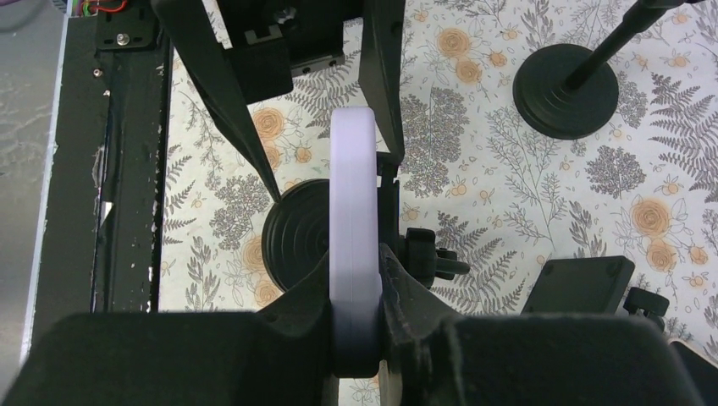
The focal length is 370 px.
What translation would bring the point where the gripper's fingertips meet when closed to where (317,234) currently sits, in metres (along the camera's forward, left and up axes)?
(0.161, 0.038, -0.005)

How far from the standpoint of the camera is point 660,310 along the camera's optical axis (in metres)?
0.296

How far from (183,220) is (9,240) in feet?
0.617

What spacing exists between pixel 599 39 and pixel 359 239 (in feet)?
1.590

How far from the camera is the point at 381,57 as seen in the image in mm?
217

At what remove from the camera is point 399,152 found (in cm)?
24.2

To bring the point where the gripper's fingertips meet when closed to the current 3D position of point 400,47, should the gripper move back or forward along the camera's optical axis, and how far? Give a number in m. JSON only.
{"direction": "forward", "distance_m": 0.069}

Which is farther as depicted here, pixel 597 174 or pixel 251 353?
pixel 597 174

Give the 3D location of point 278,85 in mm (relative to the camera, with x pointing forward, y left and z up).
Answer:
(252, 58, 84)

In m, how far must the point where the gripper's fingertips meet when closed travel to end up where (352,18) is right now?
0.157

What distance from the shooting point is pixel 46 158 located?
409 millimetres

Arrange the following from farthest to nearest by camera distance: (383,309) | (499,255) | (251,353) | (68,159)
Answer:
1. (68,159)
2. (499,255)
3. (383,309)
4. (251,353)

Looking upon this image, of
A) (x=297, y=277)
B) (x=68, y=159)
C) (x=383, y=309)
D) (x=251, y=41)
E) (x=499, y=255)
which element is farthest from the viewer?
(x=68, y=159)

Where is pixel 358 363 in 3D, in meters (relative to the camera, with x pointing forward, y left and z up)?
(0.089, 0.001, -0.038)

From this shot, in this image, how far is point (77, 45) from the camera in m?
0.437

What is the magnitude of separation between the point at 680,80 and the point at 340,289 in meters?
0.518

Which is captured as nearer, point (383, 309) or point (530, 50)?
point (383, 309)

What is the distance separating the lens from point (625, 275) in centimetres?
26.1

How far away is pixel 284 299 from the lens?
0.089 metres

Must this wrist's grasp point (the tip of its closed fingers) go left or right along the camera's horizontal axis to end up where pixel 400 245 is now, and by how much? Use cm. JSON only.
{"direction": "right", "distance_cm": 2.0}

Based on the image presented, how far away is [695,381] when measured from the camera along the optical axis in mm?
332

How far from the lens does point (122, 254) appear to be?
38.6cm

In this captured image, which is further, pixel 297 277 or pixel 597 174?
pixel 597 174

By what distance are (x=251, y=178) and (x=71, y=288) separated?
8.54 inches

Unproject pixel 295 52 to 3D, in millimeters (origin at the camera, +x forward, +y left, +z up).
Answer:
(245, 45, 104)

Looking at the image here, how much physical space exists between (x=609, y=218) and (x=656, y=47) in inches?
8.61

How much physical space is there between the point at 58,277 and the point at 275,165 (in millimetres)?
254
